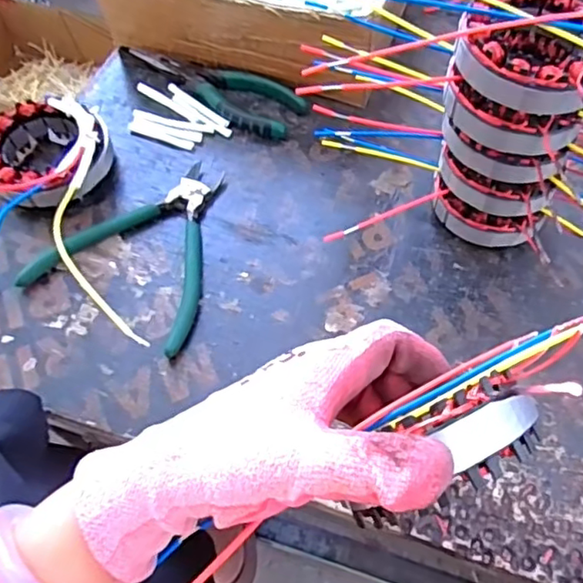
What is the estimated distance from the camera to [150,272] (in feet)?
1.42

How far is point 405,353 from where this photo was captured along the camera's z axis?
0.28 metres

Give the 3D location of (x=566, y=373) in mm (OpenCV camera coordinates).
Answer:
(180, 53, 378)

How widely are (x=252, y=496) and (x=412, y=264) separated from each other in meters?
0.24

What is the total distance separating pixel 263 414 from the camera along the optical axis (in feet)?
0.80

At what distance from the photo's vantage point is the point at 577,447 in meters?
0.36

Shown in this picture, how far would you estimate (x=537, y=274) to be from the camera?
41.7 cm

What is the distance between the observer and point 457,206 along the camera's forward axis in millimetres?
416

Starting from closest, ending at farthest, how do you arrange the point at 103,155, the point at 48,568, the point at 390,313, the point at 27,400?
the point at 48,568
the point at 27,400
the point at 390,313
the point at 103,155

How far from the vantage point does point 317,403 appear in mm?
244

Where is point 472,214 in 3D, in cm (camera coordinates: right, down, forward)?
(12.9, -5.5, 41.4)

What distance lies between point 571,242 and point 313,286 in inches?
7.75

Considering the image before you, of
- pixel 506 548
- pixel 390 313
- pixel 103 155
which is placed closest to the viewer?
pixel 506 548

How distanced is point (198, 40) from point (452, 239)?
10.43 inches

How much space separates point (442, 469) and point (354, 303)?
226mm

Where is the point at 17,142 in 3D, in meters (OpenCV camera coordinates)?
(-0.201, -0.112, 0.473)

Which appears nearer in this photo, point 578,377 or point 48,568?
point 48,568

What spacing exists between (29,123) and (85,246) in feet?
0.36

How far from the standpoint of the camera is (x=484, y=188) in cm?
38.3

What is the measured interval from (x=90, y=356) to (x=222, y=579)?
0.38 m

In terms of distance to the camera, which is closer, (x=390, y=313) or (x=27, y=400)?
(x=27, y=400)

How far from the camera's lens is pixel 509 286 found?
414 mm

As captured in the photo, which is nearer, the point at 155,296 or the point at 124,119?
the point at 155,296
